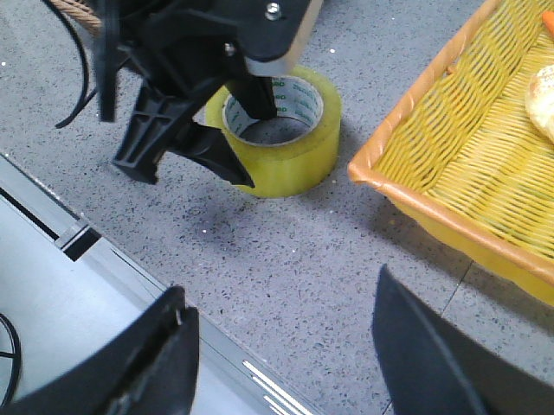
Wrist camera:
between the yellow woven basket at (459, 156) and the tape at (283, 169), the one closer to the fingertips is the tape.
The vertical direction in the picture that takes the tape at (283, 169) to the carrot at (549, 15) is up.
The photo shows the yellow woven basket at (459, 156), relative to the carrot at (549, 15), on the left.
